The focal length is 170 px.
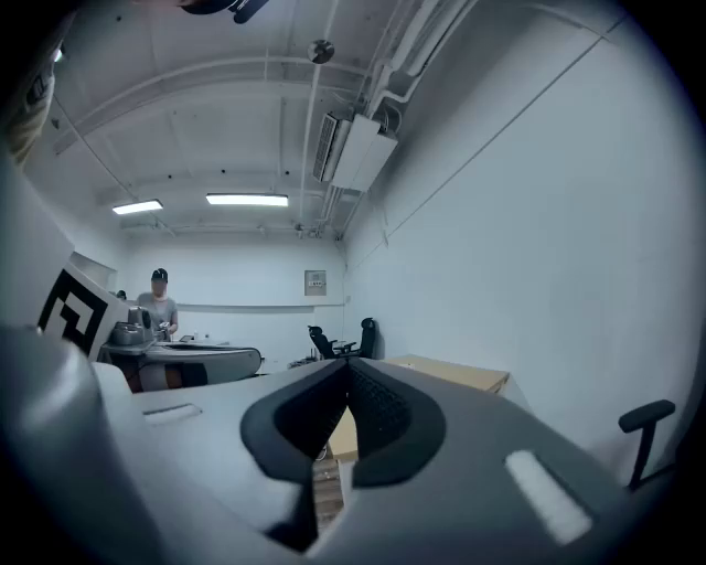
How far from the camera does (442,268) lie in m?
1.353

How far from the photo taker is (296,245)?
12.500 ft

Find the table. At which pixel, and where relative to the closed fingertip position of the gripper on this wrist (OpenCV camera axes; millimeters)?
(452,374), offset (703, 600, 834)

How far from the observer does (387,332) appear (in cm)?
219.3

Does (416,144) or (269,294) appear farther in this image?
(269,294)

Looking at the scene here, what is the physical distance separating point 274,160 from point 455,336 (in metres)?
3.220

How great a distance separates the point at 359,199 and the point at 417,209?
58.84 inches

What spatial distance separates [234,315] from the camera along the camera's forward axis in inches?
122.78

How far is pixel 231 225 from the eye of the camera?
311.0cm

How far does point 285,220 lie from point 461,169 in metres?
3.352

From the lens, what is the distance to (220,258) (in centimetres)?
323.4

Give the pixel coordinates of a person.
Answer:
(160, 305)

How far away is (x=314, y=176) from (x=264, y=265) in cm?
232.2

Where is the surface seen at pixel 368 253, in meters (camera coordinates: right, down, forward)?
(0.308, -0.429, 2.759)

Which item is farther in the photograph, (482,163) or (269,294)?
(269,294)

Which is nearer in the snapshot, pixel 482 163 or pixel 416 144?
pixel 482 163

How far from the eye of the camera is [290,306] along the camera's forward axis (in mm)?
3484

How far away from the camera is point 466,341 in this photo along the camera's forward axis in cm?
109.0

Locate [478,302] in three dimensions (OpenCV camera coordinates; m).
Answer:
(0.916, 0.173, 1.022)
